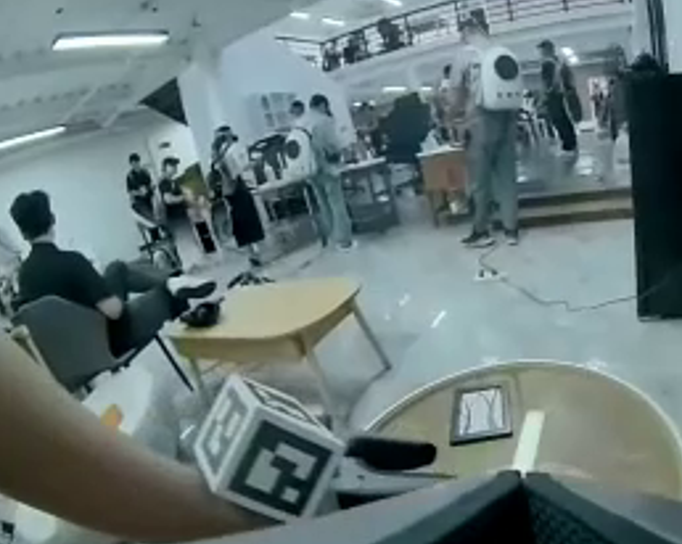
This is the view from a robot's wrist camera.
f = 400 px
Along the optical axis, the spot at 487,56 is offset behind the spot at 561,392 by 1.85 m.
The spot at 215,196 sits 5.31 m from the camera.
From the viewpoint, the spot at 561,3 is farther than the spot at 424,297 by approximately 1.33 m.
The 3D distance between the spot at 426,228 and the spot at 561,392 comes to 3.61 m.
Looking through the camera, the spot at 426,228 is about 4.23 m away.
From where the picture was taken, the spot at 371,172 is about 4.67 m away.
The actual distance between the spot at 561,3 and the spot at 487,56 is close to 2.75 m.
